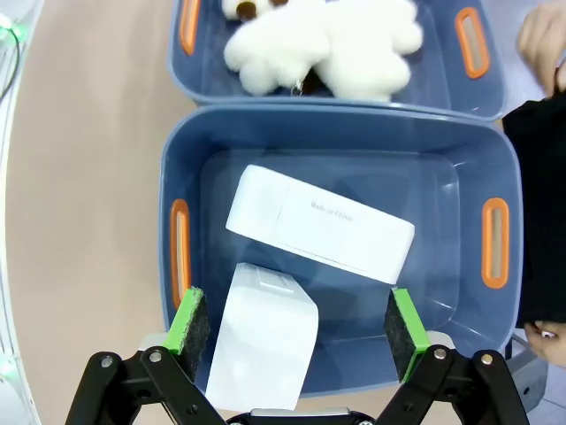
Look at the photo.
<question>Give me the depth of the spot at pixel (x=42, y=231). [centimeters]</question>
<answer>28.7</answer>
<question>Depth reading at the spot at pixel (x=66, y=65)? [centimeters]</question>
<answer>29.3</answer>
<question>How far apart are the spot at pixel (x=430, y=126) and the spot at pixel (x=65, y=139) in real space, point to point? [centimeters]</question>
<answer>36.6</answer>
<question>Compute the depth of the spot at pixel (x=340, y=258) in camera coordinates. [centimeters]</question>
<answer>22.5</answer>
<question>When you look at this photo, can you tell me which of the two, the spot at pixel (x=430, y=126) or the spot at pixel (x=221, y=27), is positioned farther away from the camera that took it?</question>
<answer>spot at pixel (x=221, y=27)</answer>
